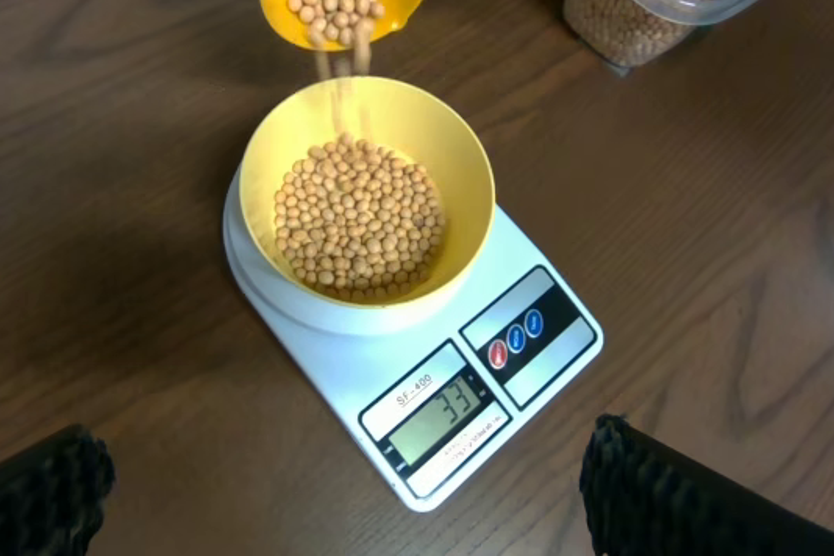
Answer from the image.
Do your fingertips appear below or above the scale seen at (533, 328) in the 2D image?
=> In the 2D image, the fingertips are below the scale seen at (533, 328).
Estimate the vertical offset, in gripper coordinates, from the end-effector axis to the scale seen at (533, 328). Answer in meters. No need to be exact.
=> You'd move 0.08 m down.
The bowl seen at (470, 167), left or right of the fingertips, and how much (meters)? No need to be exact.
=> About 0.06 m to the right, I think.
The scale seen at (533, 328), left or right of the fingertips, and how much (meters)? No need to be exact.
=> About 0.11 m to the right, I think.
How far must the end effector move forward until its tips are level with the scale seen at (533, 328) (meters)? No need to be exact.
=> Something like 0.18 m.
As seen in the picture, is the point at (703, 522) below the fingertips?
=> Yes.
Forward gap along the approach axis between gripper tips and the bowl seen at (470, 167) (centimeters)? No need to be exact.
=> Roughly 18 cm ahead of the tips.
